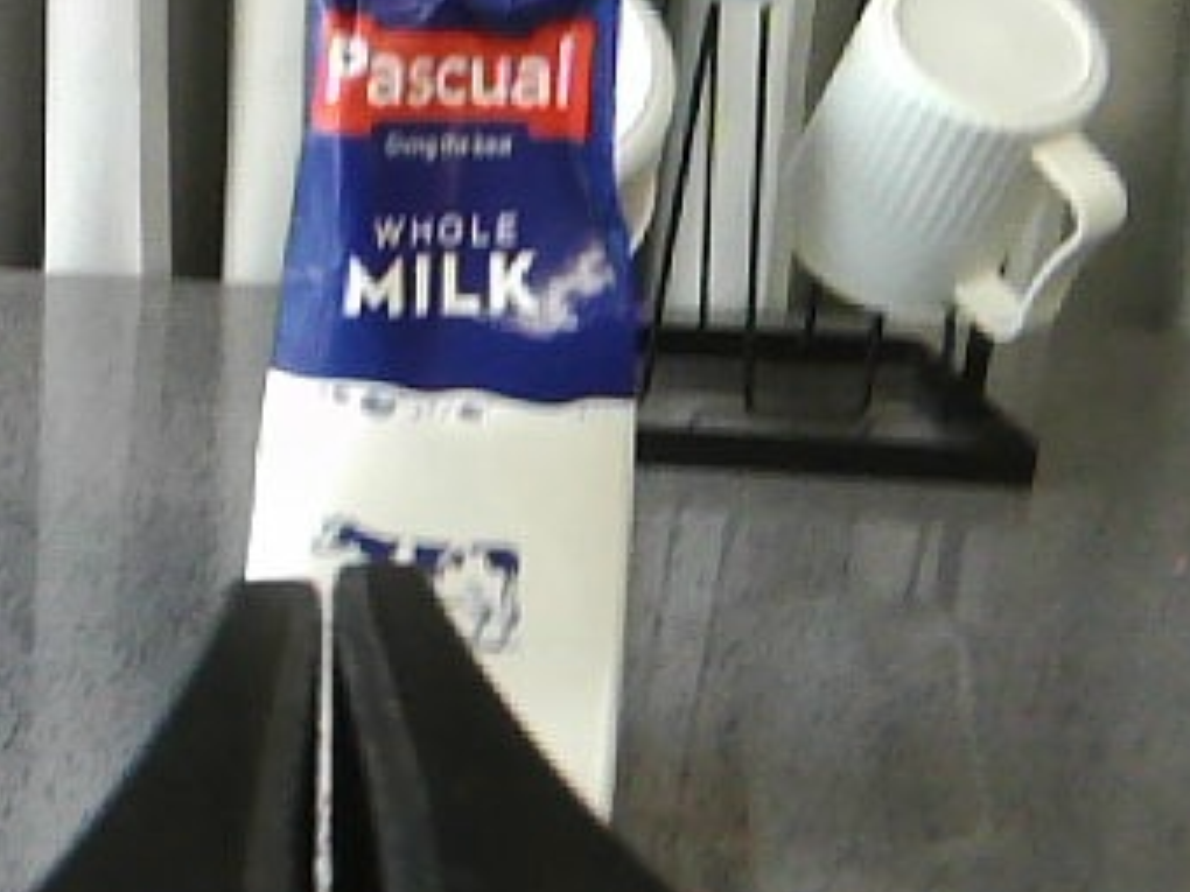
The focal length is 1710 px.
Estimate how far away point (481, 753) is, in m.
0.087
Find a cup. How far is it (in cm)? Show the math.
Pixel: (939, 138)
Opposite edges: (830, 80), (1118, 224)
Apparent size = √((1118 - 830)² + (224 - 80)²) = 322 px
Physical size ≈ 9.7 cm
Depth = focal length × physical size / apparent size = 1710 × 9.7 / 322 = 51.5 cm
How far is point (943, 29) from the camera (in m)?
0.536
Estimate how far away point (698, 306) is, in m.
0.708
